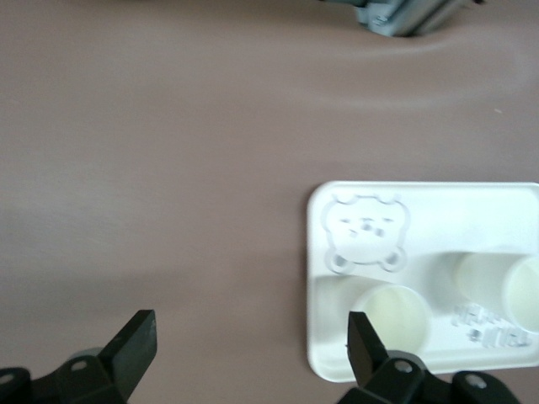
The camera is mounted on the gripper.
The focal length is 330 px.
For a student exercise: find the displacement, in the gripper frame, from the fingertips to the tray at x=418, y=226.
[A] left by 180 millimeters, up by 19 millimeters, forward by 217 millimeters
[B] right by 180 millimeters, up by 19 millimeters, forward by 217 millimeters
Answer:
B
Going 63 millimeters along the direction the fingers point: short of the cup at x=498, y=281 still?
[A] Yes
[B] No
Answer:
A
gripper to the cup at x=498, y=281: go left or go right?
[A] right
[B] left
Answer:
A
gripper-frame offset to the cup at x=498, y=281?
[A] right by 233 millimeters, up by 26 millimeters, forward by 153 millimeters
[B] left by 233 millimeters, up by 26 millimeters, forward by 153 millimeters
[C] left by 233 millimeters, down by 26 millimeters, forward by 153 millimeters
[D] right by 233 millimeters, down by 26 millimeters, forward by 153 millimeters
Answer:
D
